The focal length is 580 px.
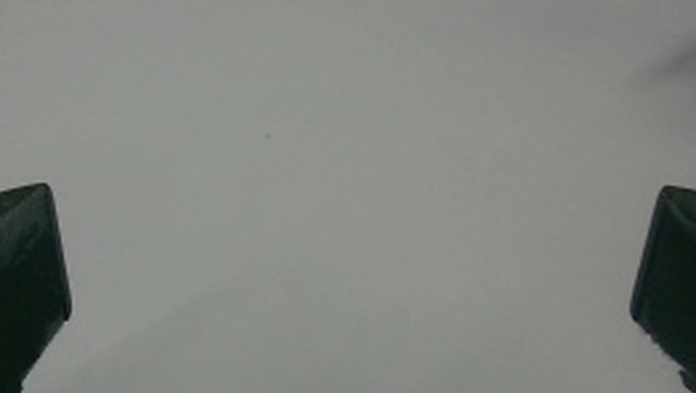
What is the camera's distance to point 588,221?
23.4 cm

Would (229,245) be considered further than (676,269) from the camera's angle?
Yes

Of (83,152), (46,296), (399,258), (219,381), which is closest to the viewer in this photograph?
(46,296)

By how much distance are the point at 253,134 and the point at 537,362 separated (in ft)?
0.496

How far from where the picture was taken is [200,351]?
162mm

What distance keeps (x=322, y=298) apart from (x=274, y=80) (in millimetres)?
152

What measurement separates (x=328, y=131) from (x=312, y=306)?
10.7 cm

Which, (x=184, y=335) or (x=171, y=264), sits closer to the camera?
(x=184, y=335)

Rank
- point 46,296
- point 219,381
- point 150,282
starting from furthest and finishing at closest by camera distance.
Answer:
point 150,282
point 219,381
point 46,296

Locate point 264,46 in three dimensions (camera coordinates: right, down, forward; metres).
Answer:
(-0.049, -0.087, 0.336)

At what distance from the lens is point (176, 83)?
0.288 m

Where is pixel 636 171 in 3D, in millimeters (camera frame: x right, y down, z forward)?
(129, -11, 268)

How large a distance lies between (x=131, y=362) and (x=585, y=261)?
6.29 inches

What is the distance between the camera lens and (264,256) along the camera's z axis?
0.646 feet

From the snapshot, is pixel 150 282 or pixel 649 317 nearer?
pixel 649 317

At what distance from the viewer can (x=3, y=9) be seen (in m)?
0.341

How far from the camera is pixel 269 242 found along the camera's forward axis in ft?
0.663

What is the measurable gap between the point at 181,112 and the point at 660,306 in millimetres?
227

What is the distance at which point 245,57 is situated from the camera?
32.1 centimetres

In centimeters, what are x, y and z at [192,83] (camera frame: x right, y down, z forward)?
(-7.9, -5.7, 29.0)

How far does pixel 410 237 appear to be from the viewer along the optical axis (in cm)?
21.4

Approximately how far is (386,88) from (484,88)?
5.5 cm

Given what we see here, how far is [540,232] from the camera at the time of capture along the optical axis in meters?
0.225
